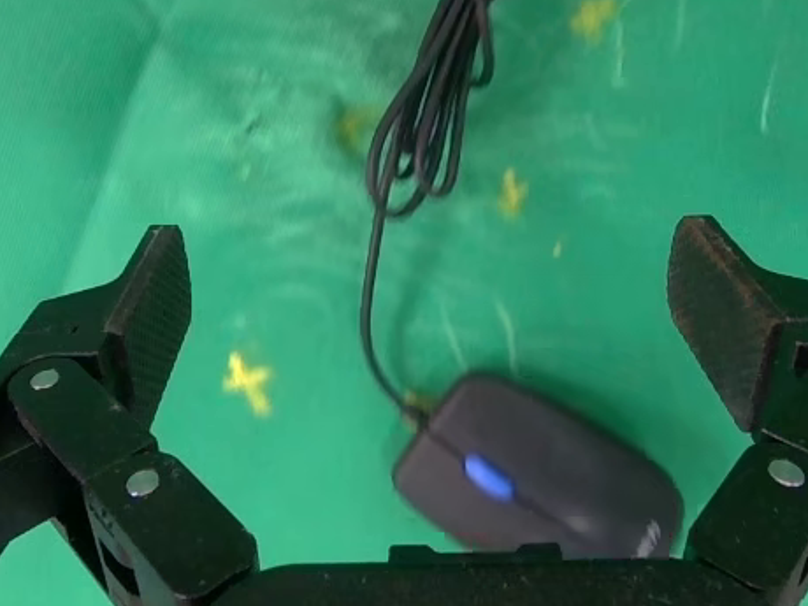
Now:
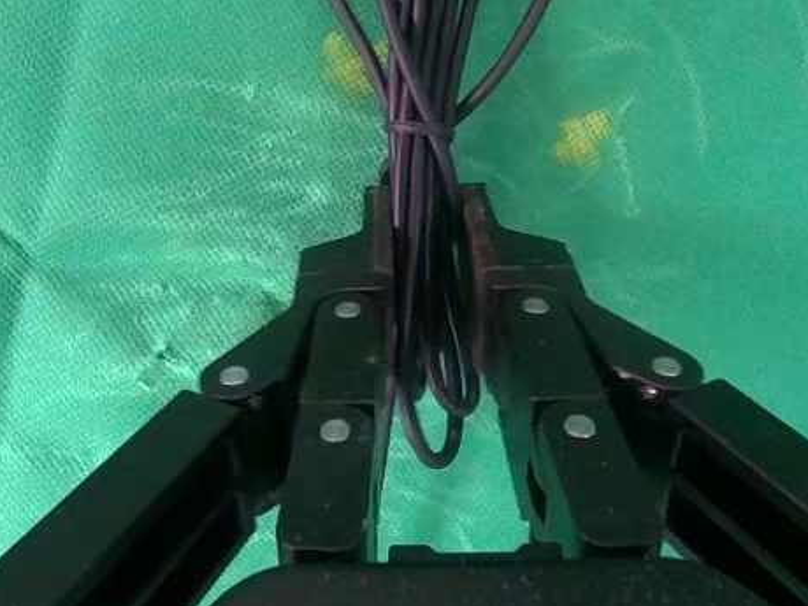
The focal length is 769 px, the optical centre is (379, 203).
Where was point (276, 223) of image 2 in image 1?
[355, 37]
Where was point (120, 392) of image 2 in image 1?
[212, 150]
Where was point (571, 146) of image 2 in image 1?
[583, 21]
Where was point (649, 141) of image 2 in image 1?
[640, 27]
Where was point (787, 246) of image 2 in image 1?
[724, 130]
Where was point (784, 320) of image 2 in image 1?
[710, 187]
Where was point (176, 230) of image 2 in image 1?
[277, 28]
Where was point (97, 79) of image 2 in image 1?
out of view
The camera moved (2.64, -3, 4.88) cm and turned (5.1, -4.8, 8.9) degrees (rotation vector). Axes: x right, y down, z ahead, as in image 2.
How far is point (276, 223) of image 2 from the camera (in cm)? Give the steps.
In image 1: (355, 37)
Lens distortion: small
Without the rotation = (355, 37) rotated by (-5.1, 4.8, -8.9) degrees = (399, 108)
Shift in x = 399 − 276 = 123 px
Pixels from centre = 399 − 379 = 20 px
Depth = (focal length × move right − pixels from centre × move ahead) ÷ shift = (769 × 2.64 − 20 × 4.88) ÷ 123 = (2030.16 − 97.6) ÷ 123 = 1932.56 ÷ 123 = 15.7 cm
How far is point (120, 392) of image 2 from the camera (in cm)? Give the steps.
In image 1: (212, 150)
Lens distortion: small
Without the rotation = (212, 150) rotated by (-5.1, 4.8, -8.9) degrees = (278, 240)
Shift in x = 278 − 120 = 158 px
Pixels from centre = 278 − 379 = -101 px
Depth = (focal length × move right − pixels from centre × move ahead) ÷ shift = (769 × 2.64 − (-101) × 4.88) ÷ 158 = (2030.16 − (-492.88)) ÷ 158 = 2523.04 ÷ 158 = 16.0 cm
